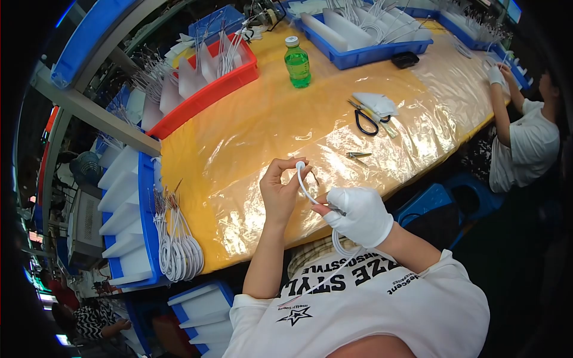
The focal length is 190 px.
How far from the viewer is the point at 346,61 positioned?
43.2 centimetres

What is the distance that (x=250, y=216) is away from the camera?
405 mm

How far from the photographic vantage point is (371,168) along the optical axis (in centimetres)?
38.1

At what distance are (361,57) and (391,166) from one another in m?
0.328

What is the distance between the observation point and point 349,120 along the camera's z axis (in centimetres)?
41.5

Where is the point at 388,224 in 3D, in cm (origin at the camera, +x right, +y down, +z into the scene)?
(13.4, 6.0, 23.4)

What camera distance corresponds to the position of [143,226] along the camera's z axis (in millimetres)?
371

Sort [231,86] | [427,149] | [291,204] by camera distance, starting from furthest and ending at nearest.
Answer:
1. [231,86]
2. [427,149]
3. [291,204]

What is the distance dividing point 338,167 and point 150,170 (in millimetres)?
575

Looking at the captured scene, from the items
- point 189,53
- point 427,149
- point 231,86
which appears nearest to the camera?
point 427,149

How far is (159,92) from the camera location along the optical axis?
0.475 meters

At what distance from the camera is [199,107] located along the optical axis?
49.5cm

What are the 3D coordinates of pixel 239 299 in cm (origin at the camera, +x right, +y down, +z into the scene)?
(-10.3, 22.0, 28.5)

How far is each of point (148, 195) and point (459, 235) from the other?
1.127 meters

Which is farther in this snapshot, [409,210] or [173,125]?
[409,210]

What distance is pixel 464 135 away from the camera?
350 millimetres

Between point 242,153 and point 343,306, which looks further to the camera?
point 242,153

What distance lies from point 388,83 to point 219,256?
638 millimetres

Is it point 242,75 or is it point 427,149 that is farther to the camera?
point 242,75

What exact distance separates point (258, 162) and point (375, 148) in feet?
0.906

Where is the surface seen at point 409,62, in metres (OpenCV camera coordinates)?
(0.383, -0.398, 0.424)

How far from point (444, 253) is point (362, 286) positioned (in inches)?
6.90

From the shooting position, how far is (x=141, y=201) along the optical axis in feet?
1.271
